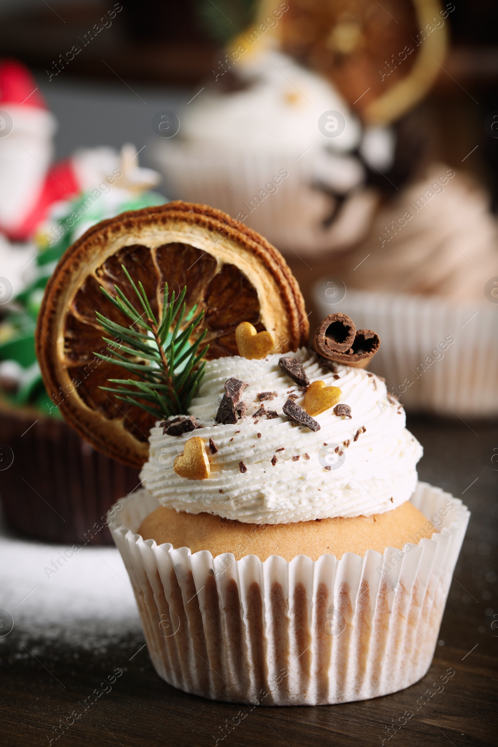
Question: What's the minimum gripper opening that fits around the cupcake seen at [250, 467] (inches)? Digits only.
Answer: 2.3

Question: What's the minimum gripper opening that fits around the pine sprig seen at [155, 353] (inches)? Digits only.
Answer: 0.8

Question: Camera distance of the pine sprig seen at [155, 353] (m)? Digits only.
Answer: 0.227

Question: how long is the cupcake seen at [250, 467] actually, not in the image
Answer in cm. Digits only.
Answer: 10.1

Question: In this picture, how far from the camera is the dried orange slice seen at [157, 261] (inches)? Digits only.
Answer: 9.1

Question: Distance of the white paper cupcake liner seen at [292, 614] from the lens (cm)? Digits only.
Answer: 21.5

